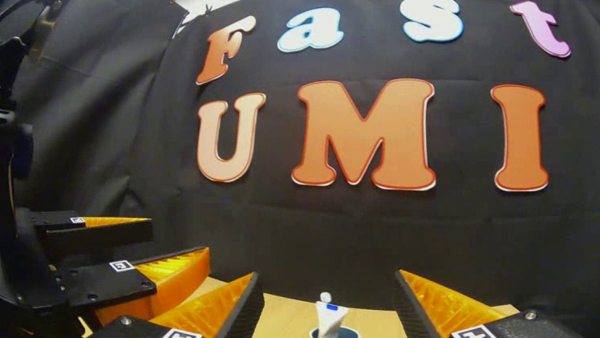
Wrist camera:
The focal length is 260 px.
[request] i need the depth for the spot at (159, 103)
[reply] 35.7in
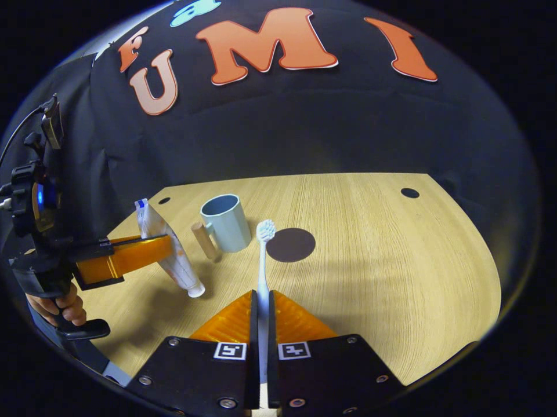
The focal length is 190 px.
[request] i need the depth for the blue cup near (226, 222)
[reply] 12.1in
